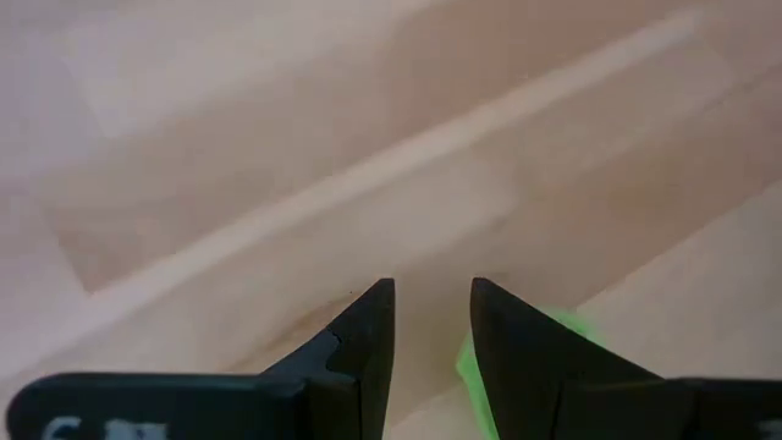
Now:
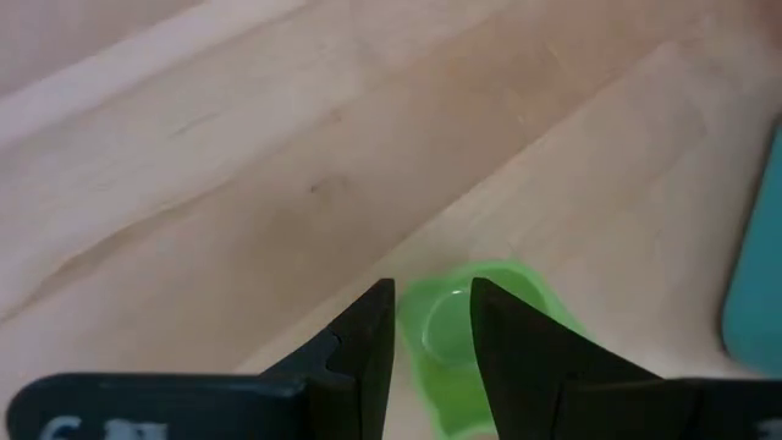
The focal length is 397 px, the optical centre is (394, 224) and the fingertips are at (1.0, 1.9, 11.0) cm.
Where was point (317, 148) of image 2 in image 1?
[482, 250]
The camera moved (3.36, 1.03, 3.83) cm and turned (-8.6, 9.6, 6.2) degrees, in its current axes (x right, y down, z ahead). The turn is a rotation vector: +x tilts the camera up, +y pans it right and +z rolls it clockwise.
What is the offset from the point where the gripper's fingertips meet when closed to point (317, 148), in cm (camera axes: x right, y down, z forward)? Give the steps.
Same point in image 1: (482, 250)
Lens distortion: small
With the camera's turn undone = (482, 250) rotated by (8.6, -9.6, -6.2) degrees = (413, 184)
Disparity in x = 413 - 317 = 96 px
Pixels from centre = 413 - 394 = 19 px
Depth = (focal length * move right - pixels from centre * move ahead) / disparity = (397 * 3.36 - 19 * 3.83) / 96 = (1333.92 - 72.77) / 96 = 1261.15 / 96 = 13.1 cm
Right of the camera = (x - centre x) * depth / focal length = (317 - 394) * 13.1 / 397 = -2.5 cm
Down from the camera = (y - centre y) * depth / focal length = (148 - 224) * 13.1 / 397 = -2.5 cm
Offset = (right, down, depth) - fingertips = (-2.5, -2.5, 13.1) - (1.0, 1.9, 11.0) = (-3.5, -4.4, 2.1) cm
If I closed now, would that point be between the fingertips? no
